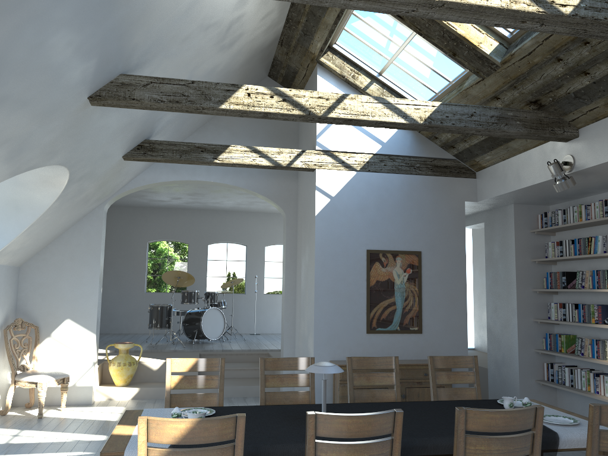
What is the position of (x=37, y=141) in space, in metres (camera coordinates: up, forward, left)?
(0.71, 4.32, 2.19)

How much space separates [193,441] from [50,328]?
5.58 m

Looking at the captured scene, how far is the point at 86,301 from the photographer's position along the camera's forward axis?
7.16m

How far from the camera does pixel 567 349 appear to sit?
6566mm

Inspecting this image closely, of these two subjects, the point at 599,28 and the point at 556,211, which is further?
the point at 556,211

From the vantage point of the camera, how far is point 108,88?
14.3 ft

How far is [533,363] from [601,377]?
1.05 metres

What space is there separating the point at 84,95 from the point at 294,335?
4601 millimetres

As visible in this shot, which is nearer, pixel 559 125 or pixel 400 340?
pixel 559 125

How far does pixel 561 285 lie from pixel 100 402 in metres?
6.26

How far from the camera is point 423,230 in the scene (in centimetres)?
685

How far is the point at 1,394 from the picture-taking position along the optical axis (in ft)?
21.5

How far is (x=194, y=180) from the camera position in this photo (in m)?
7.65

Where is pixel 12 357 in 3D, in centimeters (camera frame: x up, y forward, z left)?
(-169, 690, 382)

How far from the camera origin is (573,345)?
6445 millimetres

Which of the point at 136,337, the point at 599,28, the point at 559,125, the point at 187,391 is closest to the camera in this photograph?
the point at 599,28

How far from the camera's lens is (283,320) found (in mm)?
7703

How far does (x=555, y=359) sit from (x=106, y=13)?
21.8ft

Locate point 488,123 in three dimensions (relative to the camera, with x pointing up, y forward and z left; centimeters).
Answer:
(100, 500, -175)

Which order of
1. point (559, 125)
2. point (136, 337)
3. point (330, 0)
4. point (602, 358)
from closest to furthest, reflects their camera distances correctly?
1. point (330, 0)
2. point (559, 125)
3. point (602, 358)
4. point (136, 337)

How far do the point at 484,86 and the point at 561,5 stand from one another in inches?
98.2

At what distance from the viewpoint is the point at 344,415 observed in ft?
7.92

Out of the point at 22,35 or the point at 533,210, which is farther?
the point at 533,210
